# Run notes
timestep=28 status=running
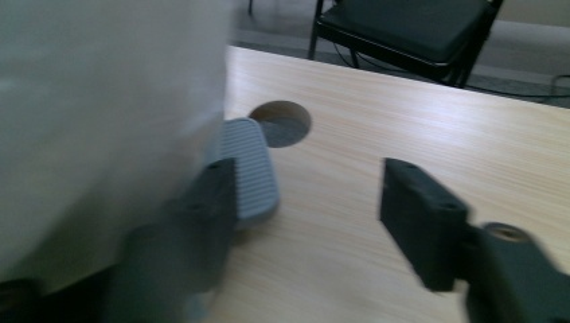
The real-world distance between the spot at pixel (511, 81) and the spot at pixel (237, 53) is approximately 134.3 cm.
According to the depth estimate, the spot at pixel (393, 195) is 9.2 cm from the camera.
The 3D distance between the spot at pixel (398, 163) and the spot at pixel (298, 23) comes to 163.5 cm.
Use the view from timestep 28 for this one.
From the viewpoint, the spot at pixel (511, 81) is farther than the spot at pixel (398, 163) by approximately 107.7 cm.
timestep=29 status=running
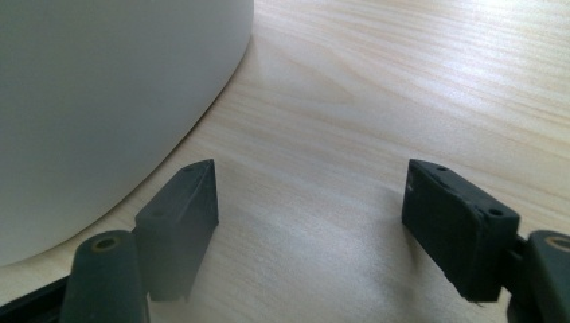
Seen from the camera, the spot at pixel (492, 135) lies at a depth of 12.4 cm.
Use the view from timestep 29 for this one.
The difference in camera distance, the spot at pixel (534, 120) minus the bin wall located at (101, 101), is 4.3 cm.
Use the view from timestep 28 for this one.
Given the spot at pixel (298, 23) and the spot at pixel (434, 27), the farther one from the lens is the spot at pixel (298, 23).
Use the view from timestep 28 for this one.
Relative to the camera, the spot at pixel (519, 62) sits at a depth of 123.1 cm.
